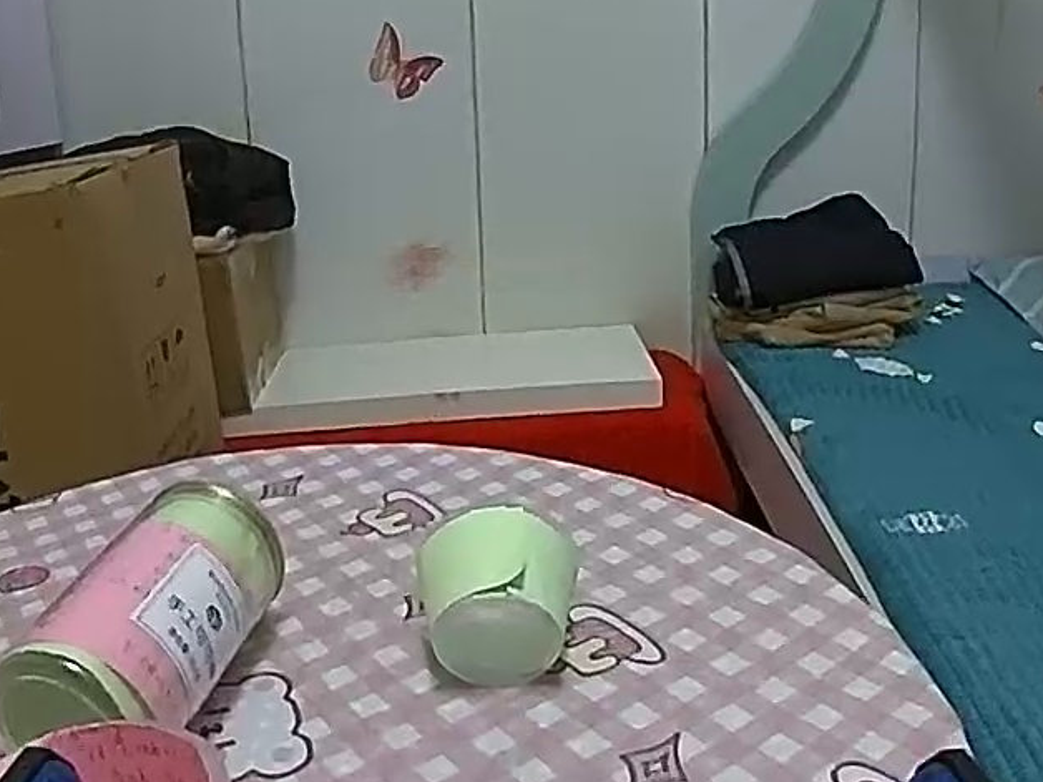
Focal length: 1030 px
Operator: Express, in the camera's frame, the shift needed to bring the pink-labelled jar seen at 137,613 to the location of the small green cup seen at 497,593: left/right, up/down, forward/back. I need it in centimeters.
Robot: right by 12.5, up by 0.6, forward by 2.6
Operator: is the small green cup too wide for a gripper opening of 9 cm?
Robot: nope
